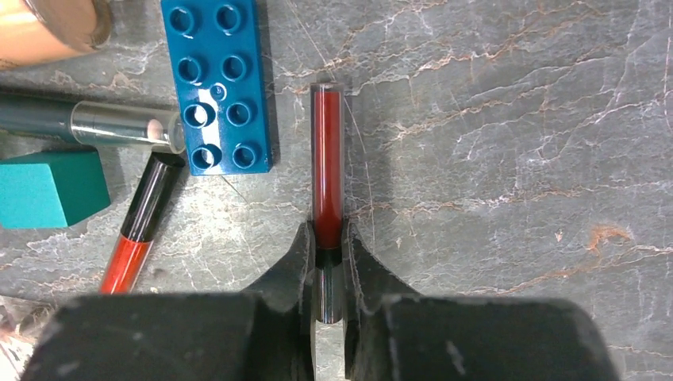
Where along the depth axis is pixel 236,222, counting from the camera? I need it in centimeters. 15.3 centimetres
How far is pixel 448,225 to pixel 107,25? I need it in centimeters. 15.6 centimetres
how far away is pixel 534,40 from the camera in this shot
I need it in centimeters. 12.8 centimetres
Which object has the greater depth, pixel 107,25 or pixel 448,225? pixel 448,225
I'm trying to figure out if pixel 299,279 or pixel 278,256 is closer to the camera. Which? pixel 299,279
I want to know how far pixel 380,275 is from the camera. I need it in centimeters. 8.8 centimetres
What is the distance between pixel 278,256 and pixel 236,222, measured point to point? I need it in centimeters. 2.5 centimetres
